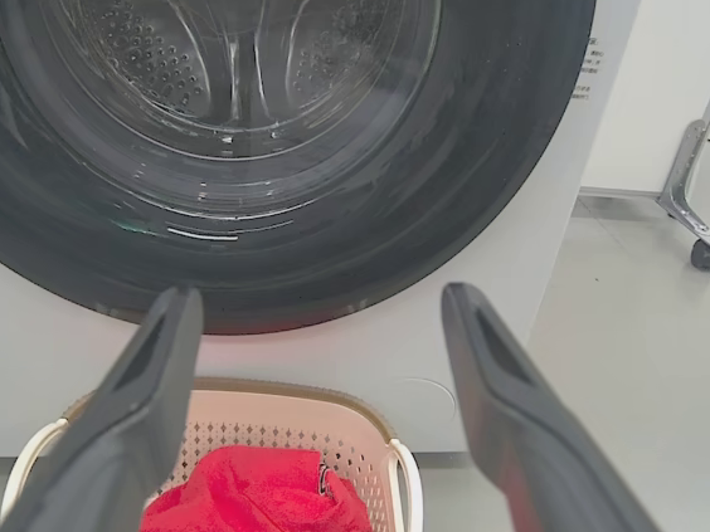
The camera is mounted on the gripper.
In three-dimensional space, how far apart are point (268,57) and point (505,228), in cm? A rough figure will do. Format: JSON
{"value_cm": 20}

How far from the camera would you say point (314,234) is, in cm? A rough figure will do. Format: JSON
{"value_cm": 39}

Next, the distance between point (399,298) and point (695,459). Use cm. A rough figure will do. Format: JSON
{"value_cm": 50}

